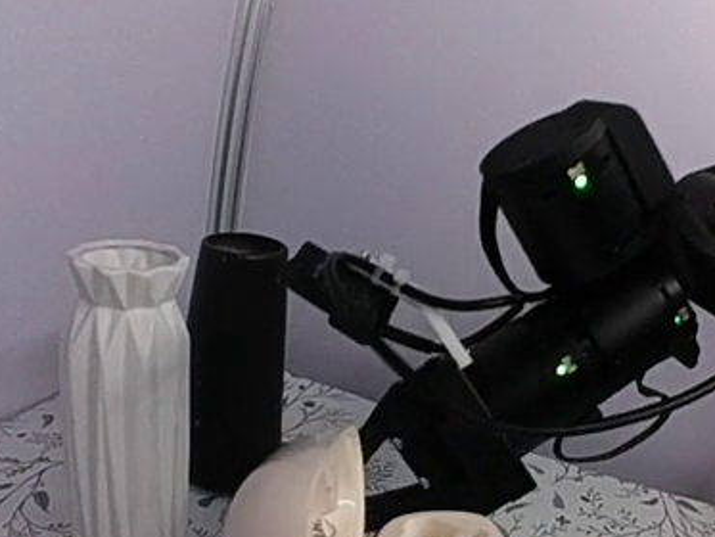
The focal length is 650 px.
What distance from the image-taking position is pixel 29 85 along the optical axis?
0.541 metres

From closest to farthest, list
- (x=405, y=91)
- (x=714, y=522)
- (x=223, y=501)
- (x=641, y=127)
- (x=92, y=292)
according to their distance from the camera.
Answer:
(x=641, y=127)
(x=92, y=292)
(x=223, y=501)
(x=714, y=522)
(x=405, y=91)

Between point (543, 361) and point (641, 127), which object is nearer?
point (641, 127)

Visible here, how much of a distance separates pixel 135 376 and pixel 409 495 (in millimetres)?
161

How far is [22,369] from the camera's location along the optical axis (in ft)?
1.981

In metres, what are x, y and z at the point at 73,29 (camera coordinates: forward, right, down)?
(0.569, -0.277, -0.232)

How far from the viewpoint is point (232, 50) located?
31.39 inches

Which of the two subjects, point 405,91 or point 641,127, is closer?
point 641,127

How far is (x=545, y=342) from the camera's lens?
0.894ft

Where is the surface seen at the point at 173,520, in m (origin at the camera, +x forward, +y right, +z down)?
(0.383, -0.120, 0.156)

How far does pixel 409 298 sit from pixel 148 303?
0.150m

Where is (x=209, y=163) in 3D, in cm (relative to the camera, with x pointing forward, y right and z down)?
(82.7, -19.1, -13.5)

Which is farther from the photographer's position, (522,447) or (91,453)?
(91,453)

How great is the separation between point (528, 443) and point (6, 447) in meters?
0.498

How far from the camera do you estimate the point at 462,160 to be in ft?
2.362

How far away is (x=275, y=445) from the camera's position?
21.93 inches

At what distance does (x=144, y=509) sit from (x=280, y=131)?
552 millimetres

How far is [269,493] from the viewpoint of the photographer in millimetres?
87

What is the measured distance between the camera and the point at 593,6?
63.0 cm

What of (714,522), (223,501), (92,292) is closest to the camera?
(92,292)

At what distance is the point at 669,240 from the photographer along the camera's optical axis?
0.260m

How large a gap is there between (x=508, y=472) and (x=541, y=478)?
43.3 cm

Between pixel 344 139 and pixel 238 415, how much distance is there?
38.5cm
